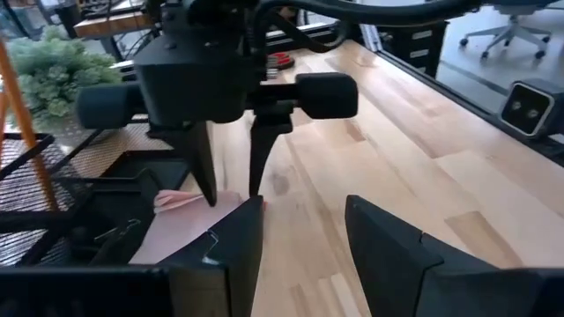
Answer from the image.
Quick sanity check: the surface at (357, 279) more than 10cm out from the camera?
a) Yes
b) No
a
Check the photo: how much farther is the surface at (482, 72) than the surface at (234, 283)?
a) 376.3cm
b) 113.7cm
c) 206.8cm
c
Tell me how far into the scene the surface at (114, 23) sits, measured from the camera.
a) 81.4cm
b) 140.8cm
b
